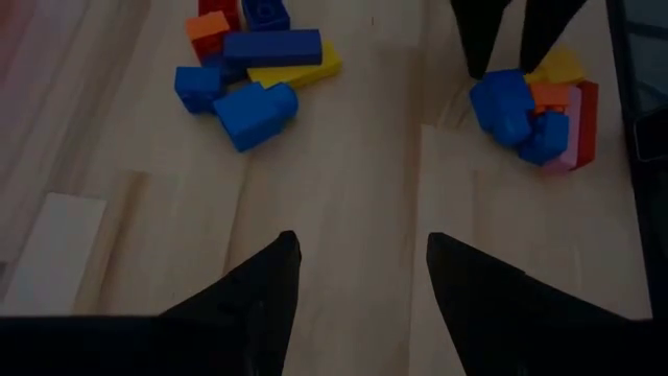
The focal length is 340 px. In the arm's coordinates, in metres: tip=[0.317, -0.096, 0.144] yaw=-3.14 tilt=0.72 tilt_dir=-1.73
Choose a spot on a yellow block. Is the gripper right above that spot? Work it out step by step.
Yellow block: at (297, 76)
Going straight down, the gripper lands at: (323, 287)
Error right in the picture ≈ -0.026 m
Error up in the picture ≈ 0.164 m
Picture right, in the arm's axes = (cos(yaw), sin(yaw)) = (cos(-3.14), sin(-3.14)) = (-1.000, -0.002)
Picture up, in the arm's axes = (-sin(yaw), cos(yaw)) = (0.002, -1.000)
Move = error right × picture right + error up × picture up = -0.026 × (-1.000, -0.002) + 0.164 × (0.002, -1.000) = (0.026, -0.164) m
Target = tip + move = (0.317, -0.096) + (0.026, -0.164) = (0.343, -0.260) m
Length of the move = √(0.026² + (-0.164)²) = 0.166 m
Lined up (within 0.02 m)? 0.166 ≥ 0.02, so no
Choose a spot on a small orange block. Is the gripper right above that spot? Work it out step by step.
Small orange block: at (207, 26)
Going straight down, the gripper lands at: (323, 287)
Error right in the picture ≈ -0.098 m
Error up in the picture ≈ 0.192 m
Picture right, in the arm's axes = (cos(yaw), sin(yaw)) = (cos(-3.14), sin(-3.14)) = (-1.000, -0.002)
Picture up, in the arm's axes = (-sin(yaw), cos(yaw)) = (0.002, -1.000)
Move = error right × picture right + error up × picture up = -0.098 × (-1.000, -0.002) + 0.192 × (0.002, -1.000) = (0.098, -0.192) m
Target = tip + move = (0.317, -0.096) + (0.098, -0.192) = (0.415, -0.288) m
Length of the move = √(0.098² + (-0.192)²) = 0.216 m
Lined up (within 0.02 m)? 0.216 ≥ 0.02, so no
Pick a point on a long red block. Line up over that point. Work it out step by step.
Long red block: at (588, 87)
Going straight down, the gripper lands at: (323, 287)
Error right in the picture ≈ 0.230 m
Error up in the picture ≈ 0.170 m
Picture right, in the arm's axes = (cos(yaw), sin(yaw)) = (cos(-3.14), sin(-3.14)) = (-1.000, -0.002)
Picture up, in the arm's axes = (-sin(yaw), cos(yaw)) = (0.002, -1.000)
Move = error right × picture right + error up × picture up = 0.230 × (-1.000, -0.002) + 0.170 × (0.002, -1.000) = (-0.230, -0.170) m
Target = tip + move = (0.317, -0.096) + (-0.230, -0.170) = (0.087, -0.266) m
Length of the move = √((-0.230)² + (-0.170)²) = 0.286 m
Lined up before moving (within 0.02 m)? 0.286 ≥ 0.02, so no
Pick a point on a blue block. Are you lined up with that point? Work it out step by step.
Blue block: at (258, 48)
Going straight down, the gripper lands at: (323, 287)
Error right in the picture ≈ -0.058 m
Error up in the picture ≈ 0.178 m
Picture right, in the arm's axes = (cos(yaw), sin(yaw)) = (cos(-3.14), sin(-3.14)) = (-1.000, -0.002)
Picture up, in the arm's axes = (-sin(yaw), cos(yaw)) = (0.002, -1.000)
Move = error right × picture right + error up × picture up = -0.058 × (-1.000, -0.002) + 0.178 × (0.002, -1.000) = (0.058, -0.178) m
Target = tip + move = (0.317, -0.096) + (0.058, -0.178) = (0.375, -0.274) m
Length of the move = √(0.058² + (-0.178)²) = 0.187 m
Lined up (within 0.02 m)? 0.187 ≥ 0.02, so no
